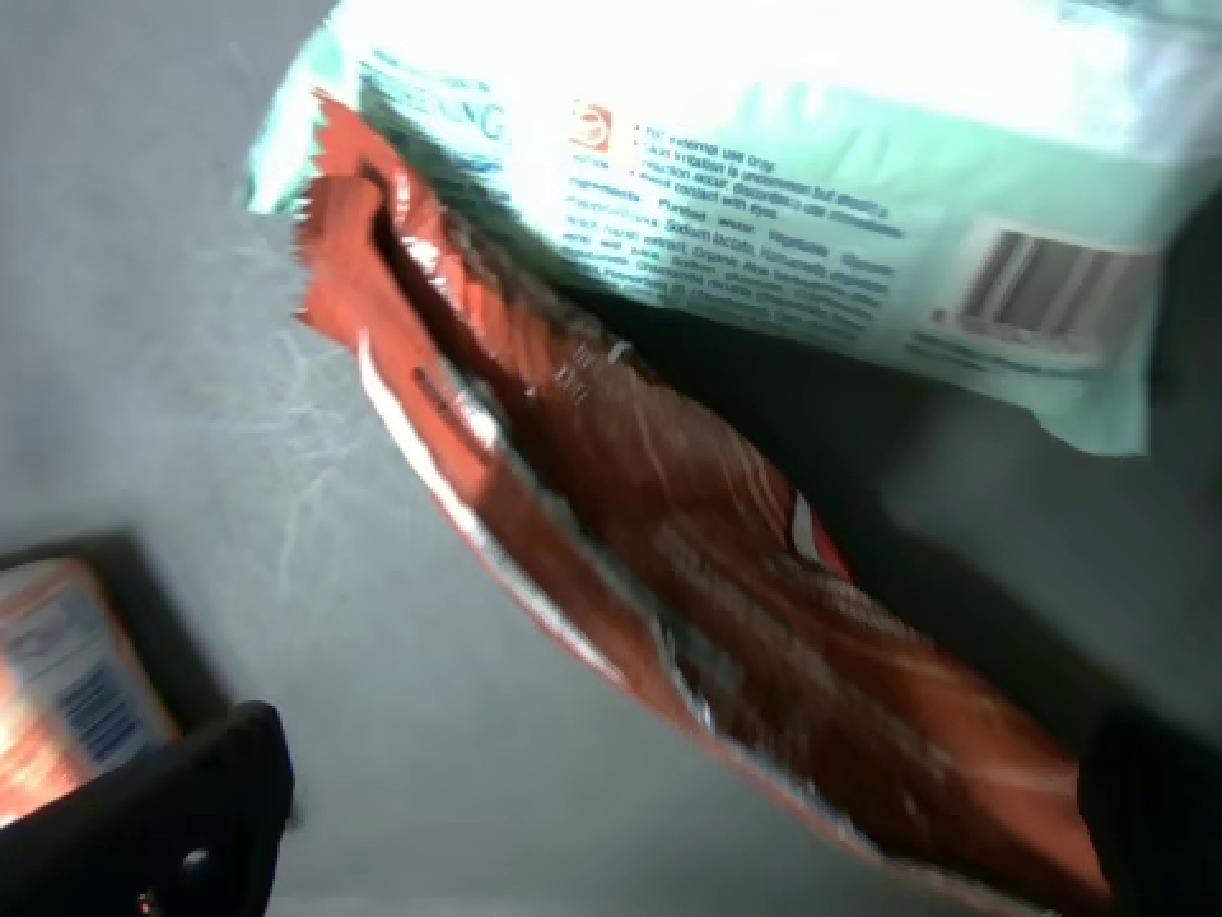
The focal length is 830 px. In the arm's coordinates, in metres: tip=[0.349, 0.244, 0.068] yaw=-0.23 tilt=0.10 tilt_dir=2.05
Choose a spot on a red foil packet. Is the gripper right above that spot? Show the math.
Red foil packet: pixel (627, 513)
Where the gripper would land: (680, 685)
Offset right in the image ≈ -0.008 m
Offset up in the image ≈ 0.019 m
Image right, in the arm's axes = (cos(yaw), sin(yaw)) = (cos(-0.23), sin(-0.23)) = (0.974, -0.228)
Image up, in the arm's axes = (-sin(yaw), cos(yaw)) = (0.228, 0.974)
Move = offset right · image right + offset up · image up = -0.008 · (0.974, -0.228) + 0.019 · (0.228, 0.974) = (-0.003, 0.020) m
Target = tip + move = (0.349, 0.244) + (-0.003, 0.020) = (0.346, 0.264) m
Distance to move = √((-0.003)² + 0.020²) = 0.02022 m
Lined up (within 0.02 m)? 0.02022 ≥ 0.02, so no
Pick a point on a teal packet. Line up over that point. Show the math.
Teal packet: pixel (892, 182)
Where the gripper would land: (680, 685)
Offset right in the image ≈ 0.022 m
Offset up in the image ≈ 0.062 m
Image right, in the arm's axes = (cos(yaw), sin(yaw)) = (cos(-0.23), sin(-0.23)) = (0.974, -0.228)
Image up, in the arm's axes = (-sin(yaw), cos(yaw)) = (0.228, 0.974)
Move = offset right · image right + offset up · image up = 0.022 · (0.974, -0.228) + 0.062 · (0.228, 0.974) = (0.036, 0.055) m
Target = tip + move = (0.349, 0.244) + (0.036, 0.055) = (0.385, 0.299) m
Distance to move = √(0.036² + 0.055²) = 0.066 m
Lined up before the move (within 0.02 m)? 0.066 ≥ 0.02, so no
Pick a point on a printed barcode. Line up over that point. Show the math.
Printed barcode: pixel (1057, 294)
Where the gripper would land: (680, 685)
Offset right in the image ≈ 0.043 m
Offset up in the image ≈ 0.049 m
Image right, in the arm's axes = (cos(yaw), sin(yaw)) = (cos(-0.23), sin(-0.23)) = (0.974, -0.228)
Image up, in the arm's axes = (-sin(yaw), cos(yaw)) = (0.228, 0.974)
Move = offset right · image right + offset up · image up = 0.043 · (0.974, -0.228) + 0.049 · (0.228, 0.974) = (0.053, 0.038) m
Target = tip + move = (0.349, 0.244) + (0.053, 0.038) = (0.402, 0.282) m
Distance to move = √(0.053² + 0.038²) = 0.065 m
Lined up before the move (within 0.02 m)? 0.065 ≥ 0.02, so no
